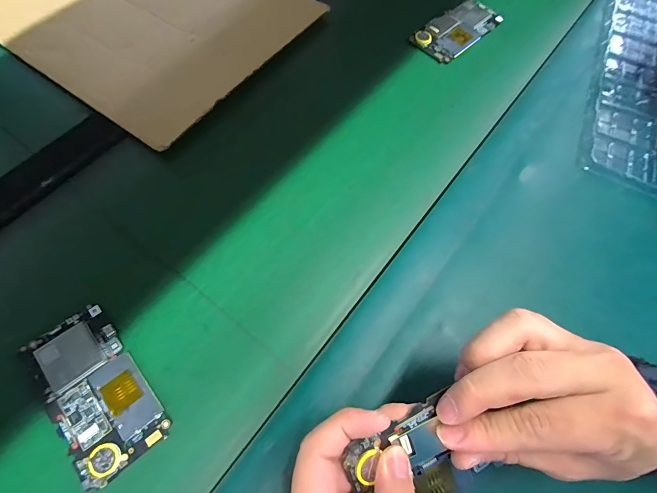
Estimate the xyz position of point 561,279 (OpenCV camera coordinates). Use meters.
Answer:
(0.215, 0.032, 0.331)

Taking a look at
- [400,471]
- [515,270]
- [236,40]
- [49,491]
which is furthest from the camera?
[236,40]

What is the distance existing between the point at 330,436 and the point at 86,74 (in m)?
0.450

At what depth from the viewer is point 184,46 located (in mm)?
408

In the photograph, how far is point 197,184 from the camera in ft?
1.114

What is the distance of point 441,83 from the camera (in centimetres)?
43.0

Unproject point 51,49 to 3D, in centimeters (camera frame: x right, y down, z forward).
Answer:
(-33.0, -23.3, 39.6)

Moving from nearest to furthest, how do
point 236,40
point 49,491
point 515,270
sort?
1. point 49,491
2. point 515,270
3. point 236,40

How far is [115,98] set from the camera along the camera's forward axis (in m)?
0.364

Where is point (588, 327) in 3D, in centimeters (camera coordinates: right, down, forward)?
(22.8, 7.2, 31.4)

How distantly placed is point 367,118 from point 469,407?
1.016 feet

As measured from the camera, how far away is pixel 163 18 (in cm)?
43.2

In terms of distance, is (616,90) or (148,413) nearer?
(148,413)

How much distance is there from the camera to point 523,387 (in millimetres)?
173

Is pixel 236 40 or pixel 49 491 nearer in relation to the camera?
pixel 49 491

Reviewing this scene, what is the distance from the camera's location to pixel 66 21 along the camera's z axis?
422 millimetres

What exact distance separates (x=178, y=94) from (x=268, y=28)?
0.139 meters

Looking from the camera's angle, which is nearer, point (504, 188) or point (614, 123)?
point (504, 188)

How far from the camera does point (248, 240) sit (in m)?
0.312

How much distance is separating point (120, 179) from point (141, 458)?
0.839 feet

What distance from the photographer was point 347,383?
25.9cm

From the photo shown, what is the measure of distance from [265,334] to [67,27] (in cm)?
46.1

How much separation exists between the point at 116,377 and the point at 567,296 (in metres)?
0.393
